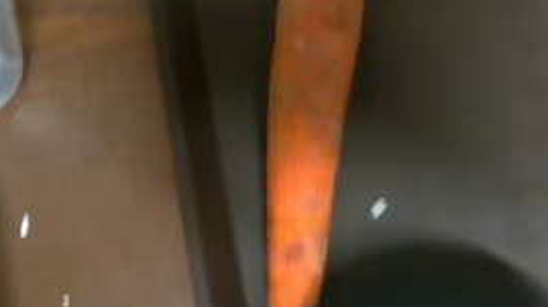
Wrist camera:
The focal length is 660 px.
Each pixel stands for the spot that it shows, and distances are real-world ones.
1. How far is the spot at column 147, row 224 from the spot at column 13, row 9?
9.6 cm
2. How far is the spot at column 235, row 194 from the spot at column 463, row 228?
8.3 cm
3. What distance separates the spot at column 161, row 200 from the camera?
24.5 cm
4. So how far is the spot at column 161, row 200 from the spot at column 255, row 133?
4.2 cm
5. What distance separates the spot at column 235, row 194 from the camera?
24.1 cm
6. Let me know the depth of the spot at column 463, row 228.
23.2 cm
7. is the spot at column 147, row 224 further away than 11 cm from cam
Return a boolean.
true
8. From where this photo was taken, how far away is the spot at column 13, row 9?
25.5 cm
